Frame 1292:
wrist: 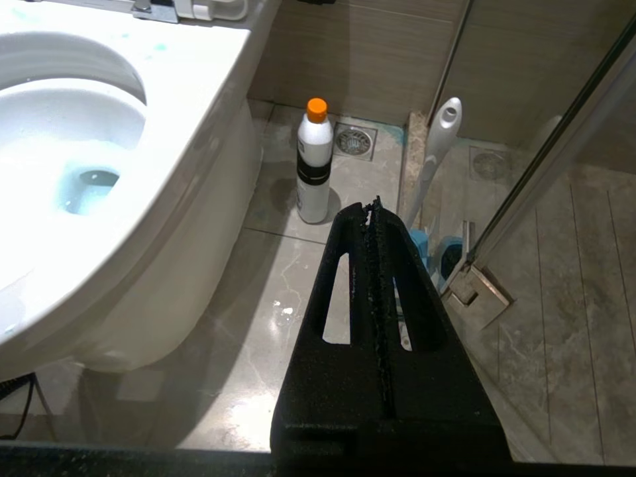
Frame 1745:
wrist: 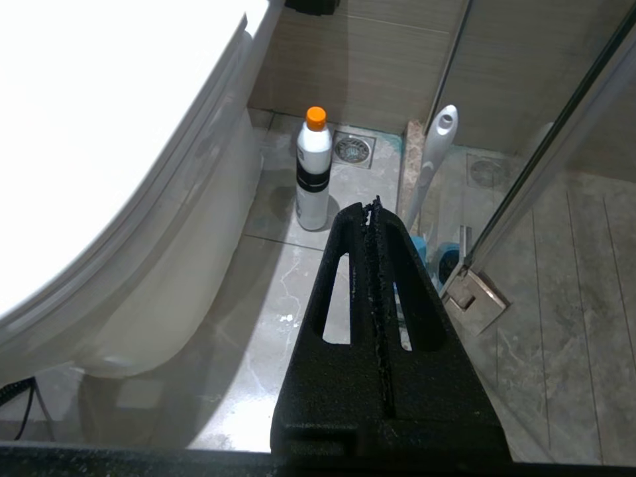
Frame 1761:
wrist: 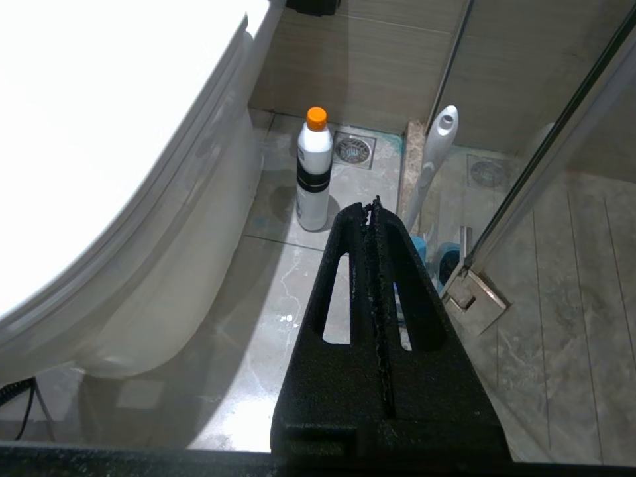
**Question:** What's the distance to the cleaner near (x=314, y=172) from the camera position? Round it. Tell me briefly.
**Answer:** Around 28 inches.

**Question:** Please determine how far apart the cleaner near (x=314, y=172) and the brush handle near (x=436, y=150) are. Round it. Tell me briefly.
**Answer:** Roughly 12 inches.

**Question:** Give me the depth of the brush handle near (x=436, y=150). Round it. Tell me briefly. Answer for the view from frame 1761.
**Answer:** The camera is 18 inches from the brush handle near (x=436, y=150).

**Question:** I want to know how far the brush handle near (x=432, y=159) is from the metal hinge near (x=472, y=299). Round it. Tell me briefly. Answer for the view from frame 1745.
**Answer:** That's roughly 6 inches.

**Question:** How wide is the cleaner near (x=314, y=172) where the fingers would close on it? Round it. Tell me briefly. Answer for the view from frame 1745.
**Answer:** Approximately 2 inches.

